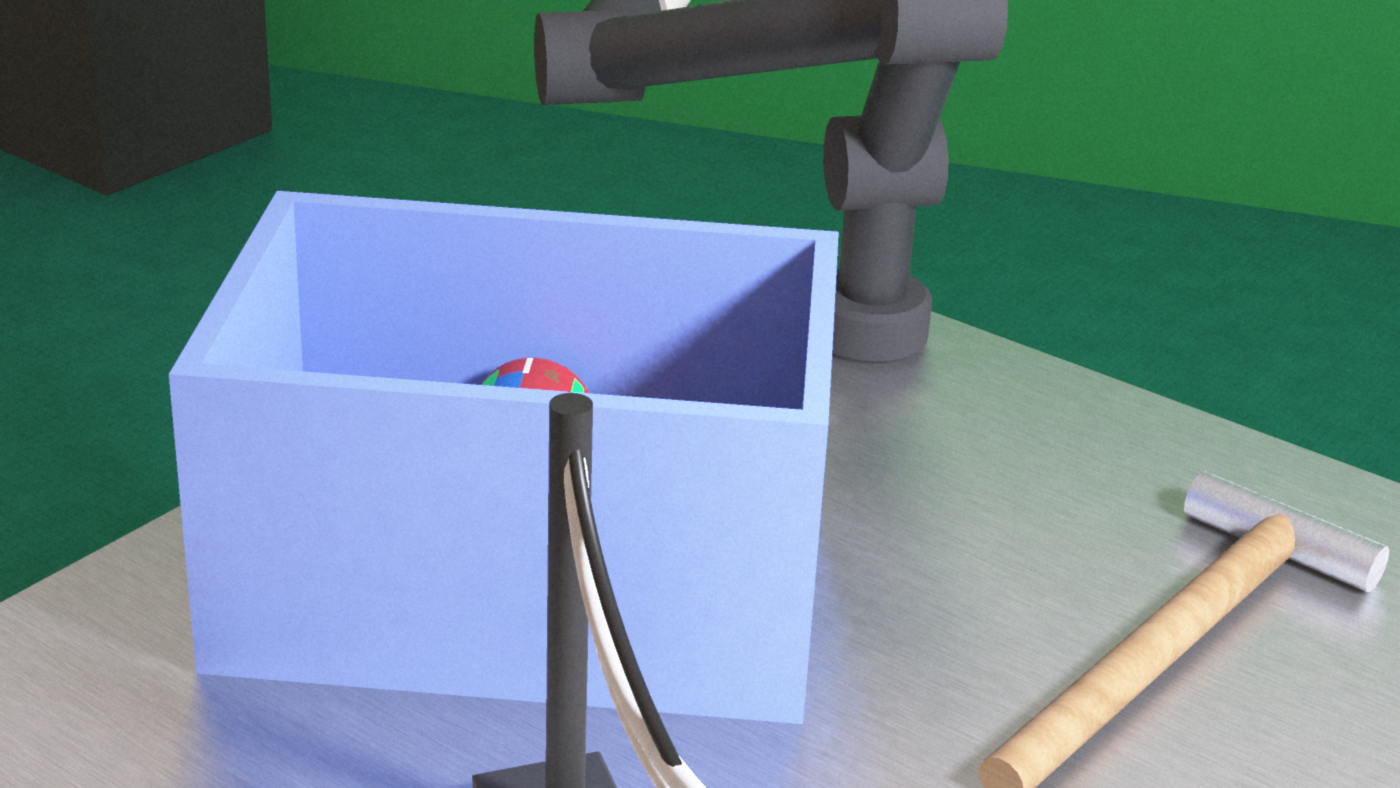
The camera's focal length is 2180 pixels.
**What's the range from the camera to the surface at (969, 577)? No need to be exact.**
About 1.18 metres.

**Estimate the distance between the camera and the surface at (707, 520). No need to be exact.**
1.01 metres from the camera.

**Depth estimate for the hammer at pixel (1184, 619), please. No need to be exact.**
Its depth is about 1.11 metres.

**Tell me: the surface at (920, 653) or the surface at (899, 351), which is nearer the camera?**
The surface at (920, 653), by the look of it.

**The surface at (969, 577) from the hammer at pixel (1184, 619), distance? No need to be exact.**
Looks like 0.12 metres.

